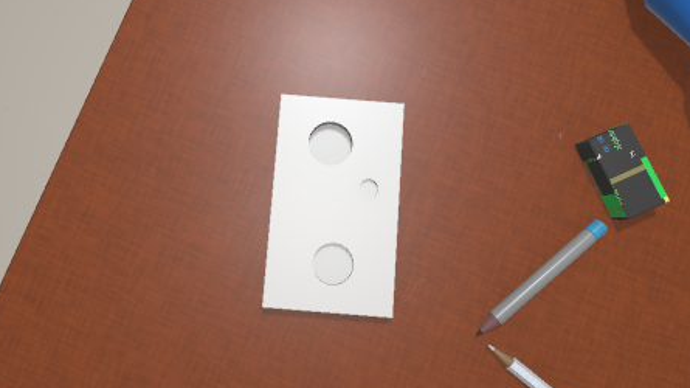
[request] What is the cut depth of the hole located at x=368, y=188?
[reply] 0.003 metres
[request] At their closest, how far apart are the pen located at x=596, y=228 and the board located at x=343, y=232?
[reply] 0.053 metres
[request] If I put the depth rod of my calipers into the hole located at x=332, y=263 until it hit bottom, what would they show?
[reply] 0.005 metres
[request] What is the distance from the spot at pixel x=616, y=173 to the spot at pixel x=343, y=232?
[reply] 0.170 metres
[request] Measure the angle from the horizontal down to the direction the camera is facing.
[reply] 84 degrees
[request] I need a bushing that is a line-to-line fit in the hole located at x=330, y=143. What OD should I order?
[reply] 0.028 metres
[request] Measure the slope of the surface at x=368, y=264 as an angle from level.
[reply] 0 degrees
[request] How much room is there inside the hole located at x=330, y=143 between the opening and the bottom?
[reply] 0.009 metres
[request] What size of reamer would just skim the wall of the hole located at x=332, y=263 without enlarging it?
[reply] 0.025 metres
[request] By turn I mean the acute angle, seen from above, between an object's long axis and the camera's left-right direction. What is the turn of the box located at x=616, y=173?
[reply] 66 degrees
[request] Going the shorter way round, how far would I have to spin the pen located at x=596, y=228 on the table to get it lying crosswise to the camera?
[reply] 40 degrees
